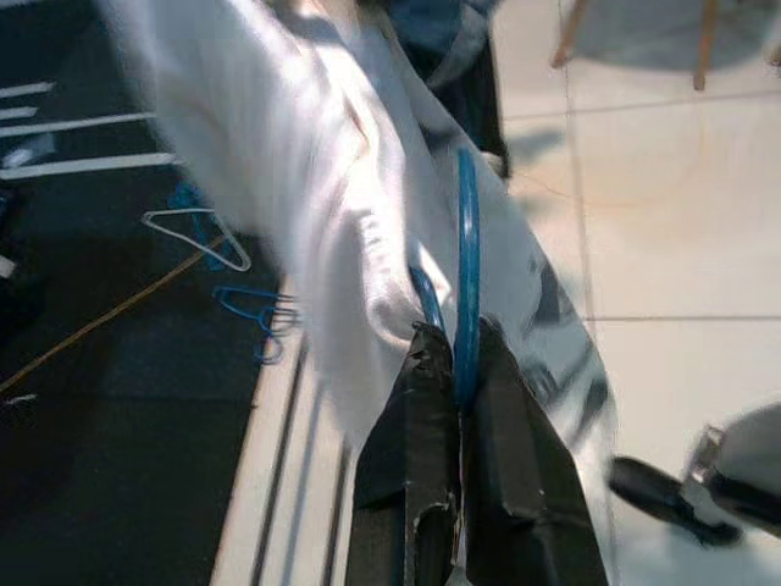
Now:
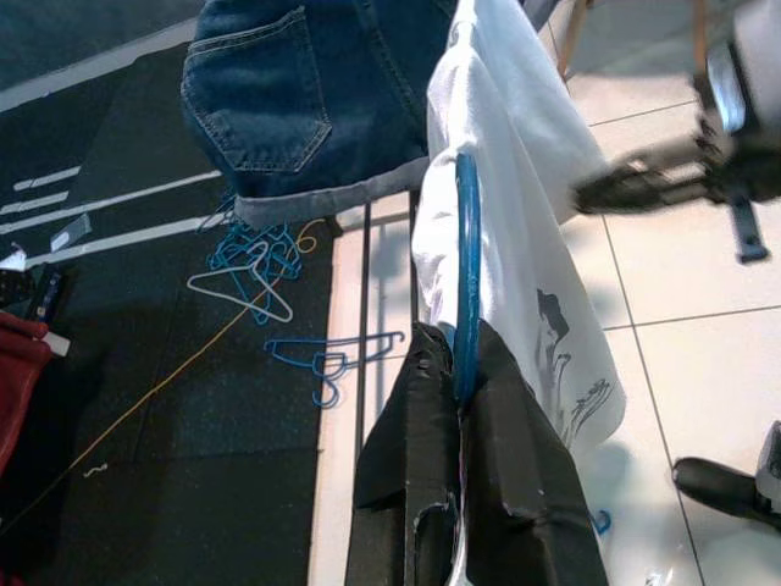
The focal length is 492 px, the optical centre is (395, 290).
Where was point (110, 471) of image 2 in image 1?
[36, 402]
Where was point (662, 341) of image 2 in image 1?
[620, 337]
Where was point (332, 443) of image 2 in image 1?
[267, 400]
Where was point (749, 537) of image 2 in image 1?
[669, 542]
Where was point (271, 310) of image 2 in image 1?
[226, 257]
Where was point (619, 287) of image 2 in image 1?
[583, 276]
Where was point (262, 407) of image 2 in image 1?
[203, 355]
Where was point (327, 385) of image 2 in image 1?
[271, 340]
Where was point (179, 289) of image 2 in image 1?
[136, 224]
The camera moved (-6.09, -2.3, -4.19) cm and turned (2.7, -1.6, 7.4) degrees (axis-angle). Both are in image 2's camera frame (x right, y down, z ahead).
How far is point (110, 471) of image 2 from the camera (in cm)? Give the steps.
Same point in image 1: (36, 402)
Lens distortion: small
Without the rotation = (36, 402) rotated by (-2.7, 1.6, -7.4) degrees = (70, 469)
Parallax in x = 70 - 110 = -40 px
Pixels from centre = 70 - 395 = -325 px
Depth = (focal length * move right - pixels from centre * move ahead) / parallax = (492 * (-6.09) - (-325) * (-4.19)) / (-40) = (-2996.28 - 1361.75) / (-40) = -4358.03 / (-40) = 109.0 cm
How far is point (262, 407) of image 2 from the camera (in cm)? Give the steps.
Same point in image 1: (203, 355)
Lens distortion: small
Without the rotation = (203, 355) rotated by (-2.7, 1.6, -7.4) degrees = (228, 401)
Parallax in x = 228 - 262 = -34 px
Pixels from centre = 228 - 395 = -167 px
Depth = (focal length * move right - pixels from centre * move ahead) / parallax = (492 * (-6.09) - (-167) * (-4.19)) / (-34) = (-2996.28 - 699.73) / (-34) = -3696.01 / (-34) = 108.7 cm
